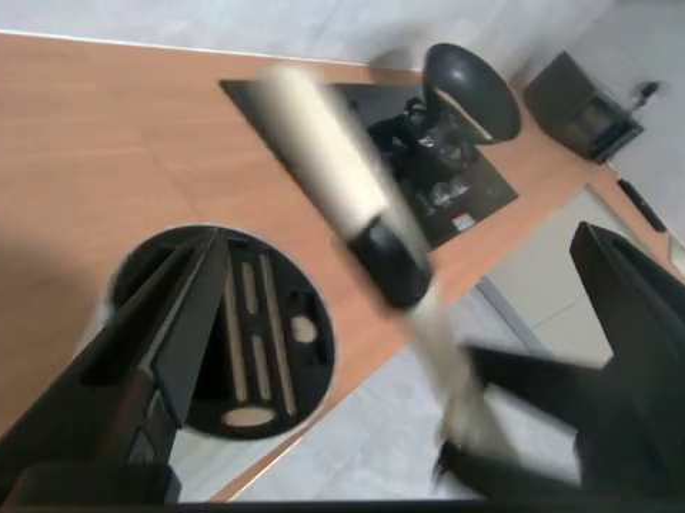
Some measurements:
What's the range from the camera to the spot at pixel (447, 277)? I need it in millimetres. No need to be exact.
~786 millimeters.
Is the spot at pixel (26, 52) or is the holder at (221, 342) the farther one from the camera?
The spot at pixel (26, 52).
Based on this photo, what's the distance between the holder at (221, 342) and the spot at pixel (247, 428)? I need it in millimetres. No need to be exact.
~48 millimeters.
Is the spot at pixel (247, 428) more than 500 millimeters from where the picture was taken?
Nope.
